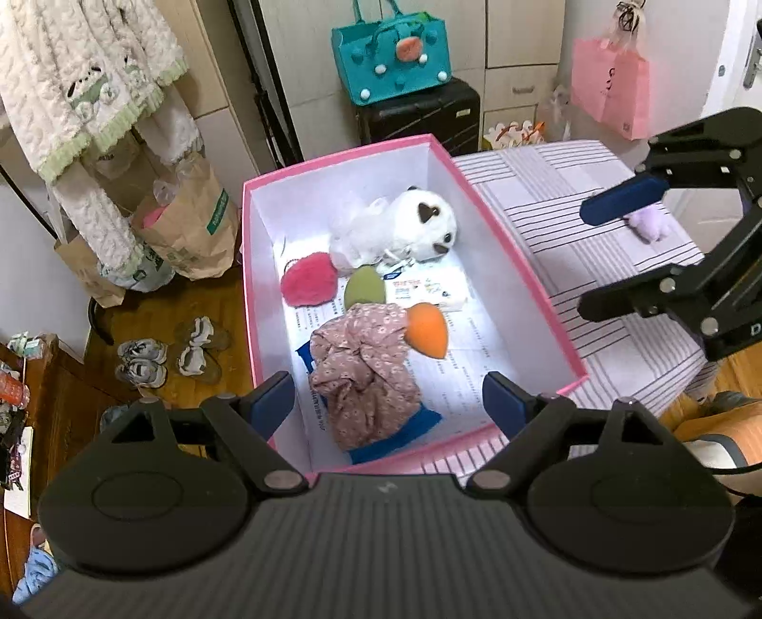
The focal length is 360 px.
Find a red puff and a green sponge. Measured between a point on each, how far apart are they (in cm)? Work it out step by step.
Red puff: at (310, 280), depth ≈ 34.6 cm
Green sponge: at (366, 284), depth ≈ 34.2 cm
Difference across the image ≈ 5.5 cm
Depth difference = 34.6 - 34.2 = 0.4 cm
Total distance = sqrt(difference across the image^2 + depth difference^2) = sqrt(5.5^2 + 0.4^2) = 5.5 cm
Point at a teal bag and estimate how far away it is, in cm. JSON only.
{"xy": [374, 74], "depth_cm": 79.1}
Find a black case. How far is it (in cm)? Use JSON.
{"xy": [446, 110], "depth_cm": 89.0}
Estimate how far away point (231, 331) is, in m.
1.127
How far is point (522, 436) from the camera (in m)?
0.076
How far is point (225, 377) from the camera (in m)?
1.040
